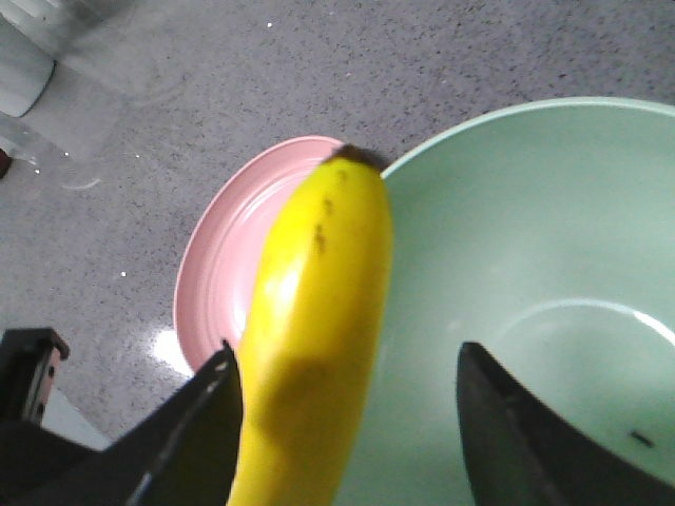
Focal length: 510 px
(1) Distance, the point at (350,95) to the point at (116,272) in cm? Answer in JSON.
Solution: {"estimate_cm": 31.2}
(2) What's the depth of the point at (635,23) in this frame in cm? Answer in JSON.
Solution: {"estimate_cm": 30.7}
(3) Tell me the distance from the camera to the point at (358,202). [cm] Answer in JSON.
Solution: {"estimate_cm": 13.5}
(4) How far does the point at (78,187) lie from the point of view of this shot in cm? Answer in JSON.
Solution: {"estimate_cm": 71.7}
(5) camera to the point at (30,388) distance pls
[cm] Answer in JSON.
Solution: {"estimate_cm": 19.9}
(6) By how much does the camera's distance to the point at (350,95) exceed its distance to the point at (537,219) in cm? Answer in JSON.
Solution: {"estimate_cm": 21.1}
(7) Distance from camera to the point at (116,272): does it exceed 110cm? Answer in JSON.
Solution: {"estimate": false}
